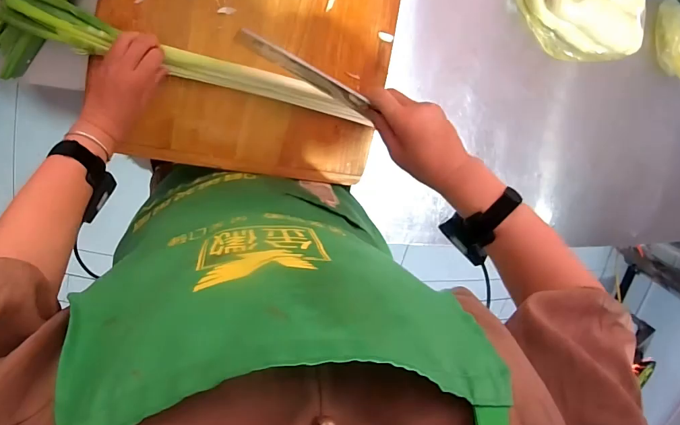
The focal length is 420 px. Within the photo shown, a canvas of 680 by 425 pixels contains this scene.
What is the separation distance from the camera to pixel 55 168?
0.344 meters

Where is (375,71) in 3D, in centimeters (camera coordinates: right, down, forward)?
(5.7, -20.6, 59.0)

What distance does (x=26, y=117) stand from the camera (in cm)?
107.1

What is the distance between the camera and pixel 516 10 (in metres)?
0.683

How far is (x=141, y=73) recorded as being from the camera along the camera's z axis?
422 mm

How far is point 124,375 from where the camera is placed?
6.40 inches

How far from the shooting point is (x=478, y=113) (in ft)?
2.361

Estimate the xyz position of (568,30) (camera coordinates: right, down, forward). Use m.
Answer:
(0.469, -0.319, 0.668)

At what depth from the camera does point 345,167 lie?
0.636 m

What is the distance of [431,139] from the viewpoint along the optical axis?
17.09 inches

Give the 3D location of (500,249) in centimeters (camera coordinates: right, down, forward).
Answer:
(17.4, 4.5, 42.4)

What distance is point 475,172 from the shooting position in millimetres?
426
